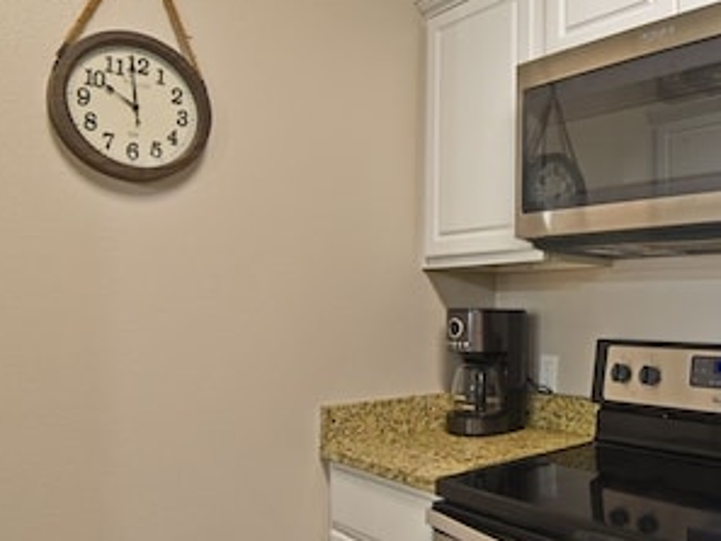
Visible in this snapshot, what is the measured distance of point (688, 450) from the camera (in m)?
1.43

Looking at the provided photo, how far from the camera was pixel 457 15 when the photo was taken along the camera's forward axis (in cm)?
191

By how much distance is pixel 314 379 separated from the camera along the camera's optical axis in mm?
1831

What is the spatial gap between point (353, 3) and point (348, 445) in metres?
1.26

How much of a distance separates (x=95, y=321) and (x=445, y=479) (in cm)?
83

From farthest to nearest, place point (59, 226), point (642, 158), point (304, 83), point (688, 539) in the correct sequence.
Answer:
point (304, 83)
point (59, 226)
point (642, 158)
point (688, 539)

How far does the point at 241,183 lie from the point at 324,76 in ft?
1.31

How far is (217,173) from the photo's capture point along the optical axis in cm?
173

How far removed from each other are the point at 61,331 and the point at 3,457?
27cm

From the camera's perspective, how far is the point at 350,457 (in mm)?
1705

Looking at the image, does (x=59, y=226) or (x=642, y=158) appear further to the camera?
(x=59, y=226)

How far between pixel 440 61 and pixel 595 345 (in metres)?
0.97

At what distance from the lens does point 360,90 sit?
1.96 meters

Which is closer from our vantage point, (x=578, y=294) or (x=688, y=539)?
(x=688, y=539)

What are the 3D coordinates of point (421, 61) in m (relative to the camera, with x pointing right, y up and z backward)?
(0.21, 0.66, -2.08)

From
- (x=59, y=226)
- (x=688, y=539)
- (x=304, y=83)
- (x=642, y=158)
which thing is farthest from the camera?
(x=304, y=83)

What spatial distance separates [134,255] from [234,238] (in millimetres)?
226

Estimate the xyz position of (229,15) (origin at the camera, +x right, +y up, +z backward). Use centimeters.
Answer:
(-29, 63, -177)

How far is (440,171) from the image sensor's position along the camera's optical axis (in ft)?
6.34

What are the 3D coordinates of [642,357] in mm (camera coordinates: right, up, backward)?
(765, -238, -1600)

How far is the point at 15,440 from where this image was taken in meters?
1.50

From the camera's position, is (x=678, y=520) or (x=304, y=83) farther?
(x=304, y=83)

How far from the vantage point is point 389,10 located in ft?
6.65
